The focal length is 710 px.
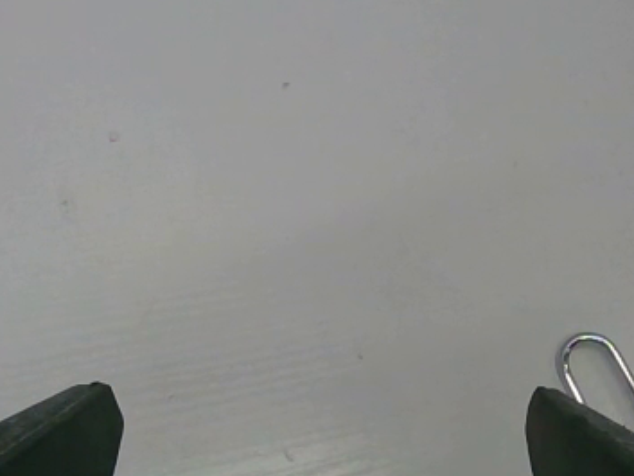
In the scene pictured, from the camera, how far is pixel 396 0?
0.342 m

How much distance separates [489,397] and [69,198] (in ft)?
0.590

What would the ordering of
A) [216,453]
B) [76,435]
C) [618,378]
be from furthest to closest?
[618,378] → [216,453] → [76,435]

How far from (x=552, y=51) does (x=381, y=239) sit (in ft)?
0.431

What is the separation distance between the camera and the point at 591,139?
12.24 inches

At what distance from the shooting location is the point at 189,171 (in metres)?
0.292

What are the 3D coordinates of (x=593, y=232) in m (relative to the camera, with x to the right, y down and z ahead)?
(0.114, -0.002, 0.289)

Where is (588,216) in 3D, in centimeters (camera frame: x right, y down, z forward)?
(11.3, -0.9, 29.3)

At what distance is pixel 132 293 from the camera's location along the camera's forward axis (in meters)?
0.265

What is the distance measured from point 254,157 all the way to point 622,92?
0.171m

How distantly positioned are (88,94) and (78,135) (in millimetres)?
21

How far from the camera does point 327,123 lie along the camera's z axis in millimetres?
307

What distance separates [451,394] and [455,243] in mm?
63

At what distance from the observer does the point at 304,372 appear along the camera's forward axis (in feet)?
0.833

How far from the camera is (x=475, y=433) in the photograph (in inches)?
9.70

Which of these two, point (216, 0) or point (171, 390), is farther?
point (216, 0)

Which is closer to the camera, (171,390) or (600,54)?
(171,390)

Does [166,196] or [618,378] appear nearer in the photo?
[618,378]

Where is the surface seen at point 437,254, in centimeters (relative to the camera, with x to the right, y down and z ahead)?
(4.8, 0.7, 28.0)

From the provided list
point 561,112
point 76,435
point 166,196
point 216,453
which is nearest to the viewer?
point 76,435

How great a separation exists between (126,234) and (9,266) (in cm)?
4.4

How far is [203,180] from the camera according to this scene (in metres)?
0.290

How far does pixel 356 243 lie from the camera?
280 millimetres
